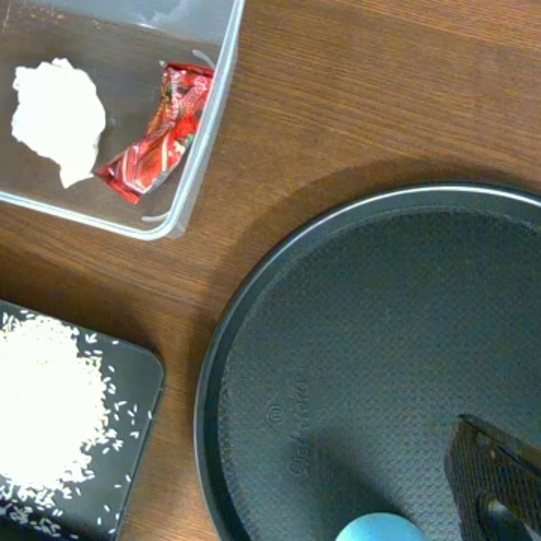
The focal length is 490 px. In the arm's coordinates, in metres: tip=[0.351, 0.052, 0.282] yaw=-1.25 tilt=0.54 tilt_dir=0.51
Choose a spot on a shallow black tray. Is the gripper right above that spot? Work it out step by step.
Shallow black tray: at (401, 316)
Spot straight below the gripper: (257, 343)
Error right in the image ≈ 0.111 m
Error up in the image ≈ 0.022 m
Image right, in the arm's axes = (cos(yaw), sin(yaw)) = (cos(-1.25), sin(-1.25)) = (0.315, -0.949)
Image up, in the arm's axes = (-sin(yaw), cos(yaw)) = (0.949, 0.315)
Move = error right × image right + error up × image up = 0.111 × (0.315, -0.949) + 0.022 × (0.949, 0.315) = (0.056, -0.098) m
New position = tip + move = (0.351, 0.052) + (0.056, -0.098) = (0.407, -0.046) m
Distance to move = √(0.056² + (-0.098)²) = 0.113 m
Lined up (within 0.02 m)? 0.113 ≥ 0.02, so no
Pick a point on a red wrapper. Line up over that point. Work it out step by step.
Red wrapper: at (139, 170)
Spot straight below the gripper: (257, 343)
Error right in the image ≈ -0.090 m
Error up in the image ≈ 0.132 m
Image right, in the arm's axes = (cos(yaw), sin(yaw)) = (cos(-1.25), sin(-1.25)) = (0.315, -0.949)
Image up, in the arm's axes = (-sin(yaw), cos(yaw)) = (0.949, 0.315)
Move = error right × image right + error up × image up = -0.090 × (0.315, -0.949) + 0.132 × (0.949, 0.315) = (0.097, 0.127) m
New position = tip + move = (0.351, 0.052) + (0.097, 0.127) = (0.448, 0.179) m
Distance to move = √(0.097² + 0.127²) = 0.160 m
Lined up before moving (within 0.02 m)? 0.160 ≥ 0.02, so no
